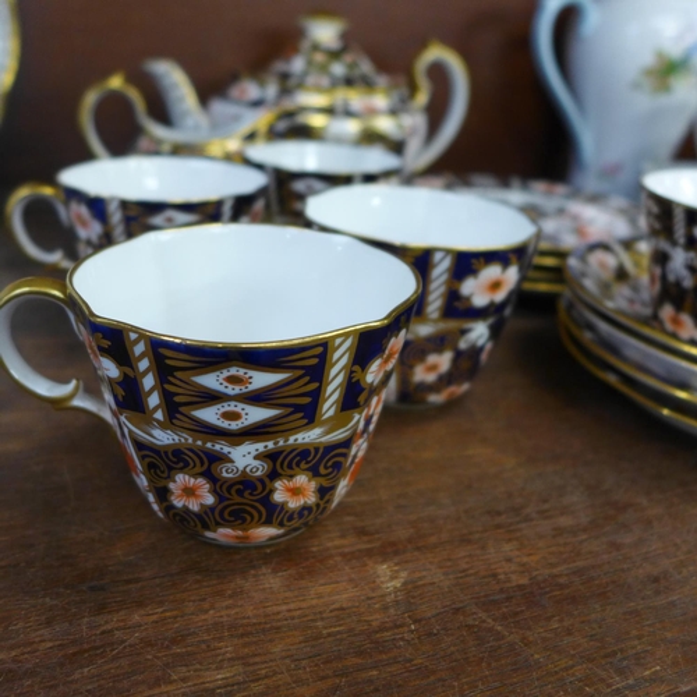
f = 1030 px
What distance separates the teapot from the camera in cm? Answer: 55.5
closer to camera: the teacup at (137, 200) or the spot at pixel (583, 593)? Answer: spot at pixel (583, 593)
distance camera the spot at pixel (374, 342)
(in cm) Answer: 33.1
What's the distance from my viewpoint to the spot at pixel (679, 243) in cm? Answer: 41.5
